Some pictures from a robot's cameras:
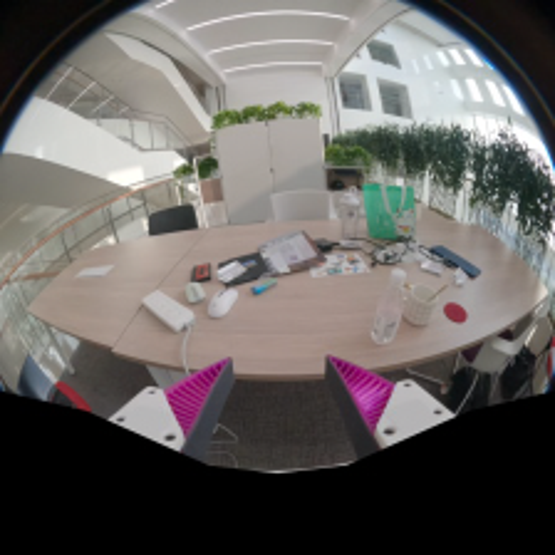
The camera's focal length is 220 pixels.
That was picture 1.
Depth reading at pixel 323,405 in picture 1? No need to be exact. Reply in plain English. The camera is separated from pixel 323,405 in picture 1 by 119 cm.
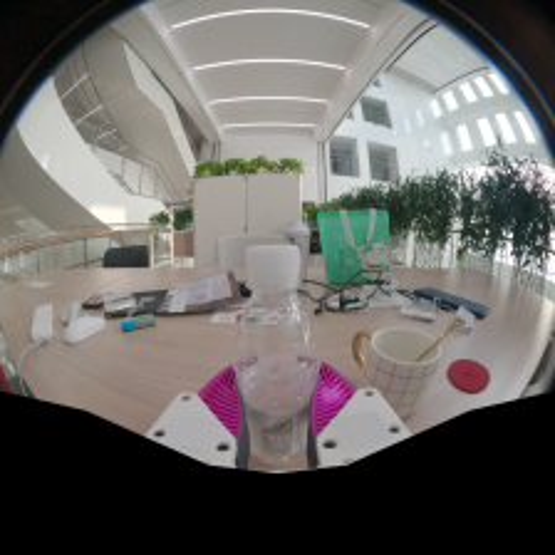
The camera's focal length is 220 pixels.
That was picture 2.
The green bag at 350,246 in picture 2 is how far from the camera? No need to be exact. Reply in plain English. The green bag at 350,246 in picture 2 sits 68 cm from the camera.
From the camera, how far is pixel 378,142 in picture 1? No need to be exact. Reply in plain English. Measured from the camera, pixel 378,142 in picture 1 is 352 cm away.
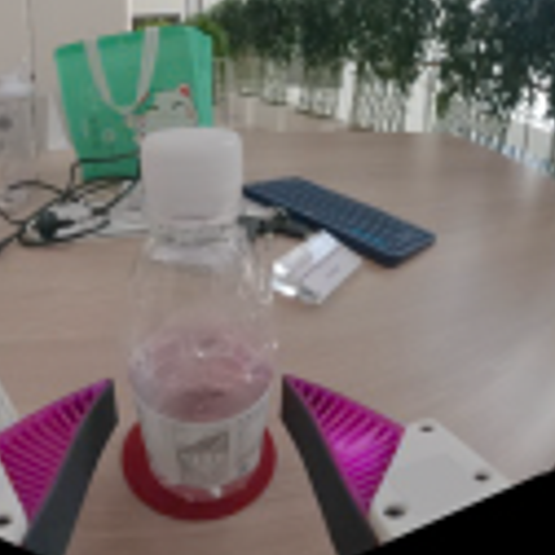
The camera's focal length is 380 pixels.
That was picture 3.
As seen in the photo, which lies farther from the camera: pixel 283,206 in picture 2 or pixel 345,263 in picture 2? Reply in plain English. When pixel 283,206 in picture 2 and pixel 345,263 in picture 2 are compared by camera distance, the farther is pixel 283,206 in picture 2.
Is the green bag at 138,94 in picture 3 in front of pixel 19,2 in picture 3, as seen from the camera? Yes
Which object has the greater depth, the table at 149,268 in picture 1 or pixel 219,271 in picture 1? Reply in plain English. Seen from the camera, of the table at 149,268 in picture 1 and pixel 219,271 in picture 1 the further one is the table at 149,268 in picture 1.
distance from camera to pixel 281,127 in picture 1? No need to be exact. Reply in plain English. Pixel 281,127 in picture 1 lies at roughly 253 cm from the camera.
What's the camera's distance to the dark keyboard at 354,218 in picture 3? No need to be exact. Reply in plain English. The z-distance from the camera to the dark keyboard at 354,218 in picture 3 is 47 cm.
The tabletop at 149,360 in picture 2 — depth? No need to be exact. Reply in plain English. In camera coordinates, the tabletop at 149,360 in picture 2 has a depth of 27 cm.
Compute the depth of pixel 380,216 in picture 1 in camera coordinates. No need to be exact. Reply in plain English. Looking through the camera, pixel 380,216 in picture 1 is about 88 cm away.
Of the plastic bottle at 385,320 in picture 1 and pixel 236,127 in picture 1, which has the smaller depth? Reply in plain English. Weighing the plastic bottle at 385,320 in picture 1 against pixel 236,127 in picture 1 for camera distance, the nearer is the plastic bottle at 385,320 in picture 1.
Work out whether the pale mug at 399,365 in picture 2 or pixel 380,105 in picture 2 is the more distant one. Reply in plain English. In terms of distance to the camera, between the pale mug at 399,365 in picture 2 and pixel 380,105 in picture 2 the larger belongs to pixel 380,105 in picture 2.
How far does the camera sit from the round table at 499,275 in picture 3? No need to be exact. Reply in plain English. The camera sees the round table at 499,275 in picture 3 at a depth of 41 cm.
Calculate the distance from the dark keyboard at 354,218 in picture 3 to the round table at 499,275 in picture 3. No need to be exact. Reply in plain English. In the real scene, the dark keyboard at 354,218 in picture 3 and the round table at 499,275 in picture 3 are separated by 20 cm, point to point.
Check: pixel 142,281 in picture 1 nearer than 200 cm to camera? Yes
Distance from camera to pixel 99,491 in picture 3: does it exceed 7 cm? Yes
